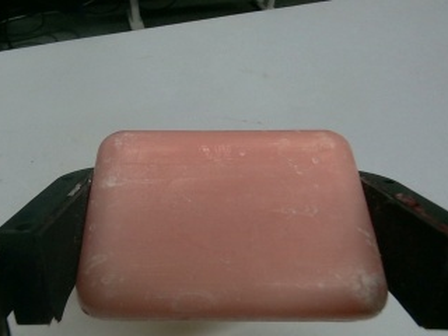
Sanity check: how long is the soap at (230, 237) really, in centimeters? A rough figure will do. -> 7 cm
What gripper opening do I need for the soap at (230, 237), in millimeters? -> 47 mm
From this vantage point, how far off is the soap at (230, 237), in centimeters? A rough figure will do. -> 7 cm
